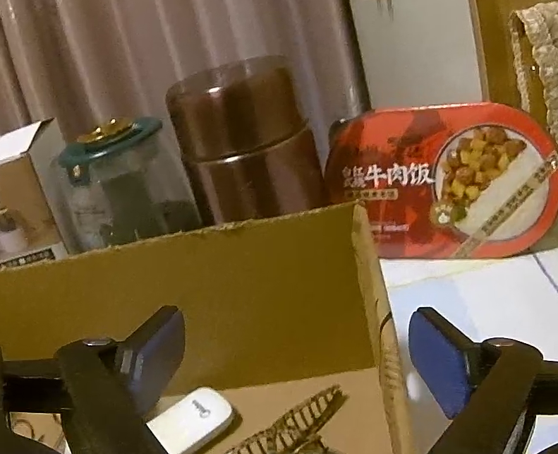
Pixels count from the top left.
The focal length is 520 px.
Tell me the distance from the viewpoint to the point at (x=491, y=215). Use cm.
41.3cm.

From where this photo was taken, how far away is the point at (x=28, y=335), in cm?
35.6cm.

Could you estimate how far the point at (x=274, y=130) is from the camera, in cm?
40.5cm.

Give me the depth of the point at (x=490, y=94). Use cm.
50.7cm.

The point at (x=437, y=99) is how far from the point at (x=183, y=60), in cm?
77.3cm.

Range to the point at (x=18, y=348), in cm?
36.4cm.

